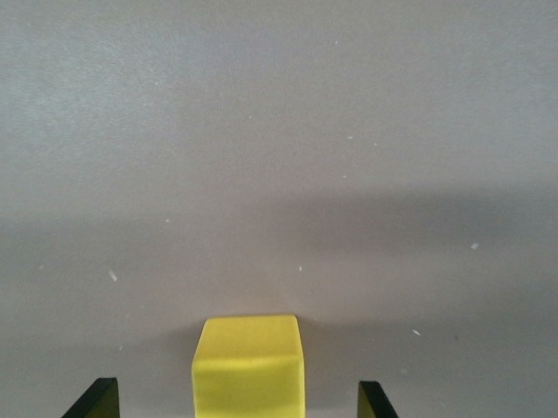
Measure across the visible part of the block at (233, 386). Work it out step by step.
Physical span ≈ 4.9 cm
Endpoints: (193, 388), (304, 384)
Span in pixels = √((304 - 193)² + (388 - 384)²) = 111 px
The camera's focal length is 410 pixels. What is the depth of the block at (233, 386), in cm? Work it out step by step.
Depth = focal length × physical span / span in pixels = 410 × 4.9 / 111 = 18.1 cm
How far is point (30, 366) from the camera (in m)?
0.234
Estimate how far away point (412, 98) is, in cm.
19.6
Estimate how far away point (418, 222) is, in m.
0.210
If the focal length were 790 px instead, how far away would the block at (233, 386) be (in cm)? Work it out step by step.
Depth = focal length × physical span / span in pixels = 790 × 4.9 / 111 = 34.9 cm
